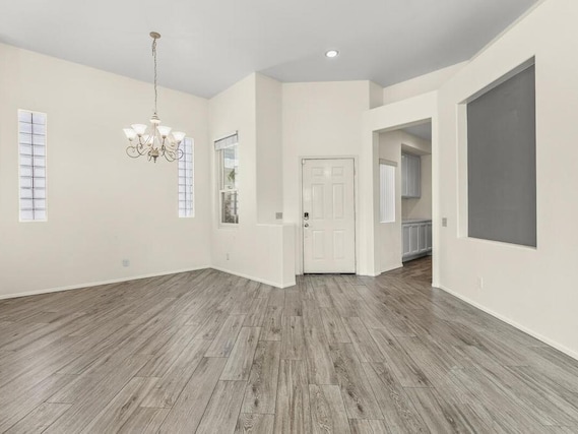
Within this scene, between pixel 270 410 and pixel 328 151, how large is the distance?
176 inches

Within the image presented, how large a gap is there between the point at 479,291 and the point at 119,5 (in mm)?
5177

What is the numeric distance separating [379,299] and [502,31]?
3756 mm

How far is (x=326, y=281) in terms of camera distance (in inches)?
198

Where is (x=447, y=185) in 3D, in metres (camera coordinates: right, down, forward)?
(2.24, -0.45, 4.40)

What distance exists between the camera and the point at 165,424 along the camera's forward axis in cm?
161

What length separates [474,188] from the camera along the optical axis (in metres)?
3.95

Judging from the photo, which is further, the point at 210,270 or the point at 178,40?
the point at 210,270

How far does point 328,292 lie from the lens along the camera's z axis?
437cm

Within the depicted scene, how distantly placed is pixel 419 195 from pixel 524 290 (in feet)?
18.9

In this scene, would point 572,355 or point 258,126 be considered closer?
point 572,355

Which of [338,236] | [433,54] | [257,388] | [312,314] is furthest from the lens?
[338,236]

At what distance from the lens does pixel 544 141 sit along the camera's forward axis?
9.04ft

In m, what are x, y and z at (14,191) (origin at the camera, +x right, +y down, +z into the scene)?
(-3.77, -0.35, 4.00)

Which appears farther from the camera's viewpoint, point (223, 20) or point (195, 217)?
point (195, 217)

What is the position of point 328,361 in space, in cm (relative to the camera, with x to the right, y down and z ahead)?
(30, 110, 233)

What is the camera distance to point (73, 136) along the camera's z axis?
4468mm

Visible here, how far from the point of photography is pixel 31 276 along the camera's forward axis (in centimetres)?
413

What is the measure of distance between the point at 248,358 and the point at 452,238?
3279 mm

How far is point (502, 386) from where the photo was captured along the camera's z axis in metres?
2.03

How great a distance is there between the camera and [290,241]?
475cm

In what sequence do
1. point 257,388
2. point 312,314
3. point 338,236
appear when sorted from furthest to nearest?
point 338,236 → point 312,314 → point 257,388

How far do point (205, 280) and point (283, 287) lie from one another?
1413 millimetres
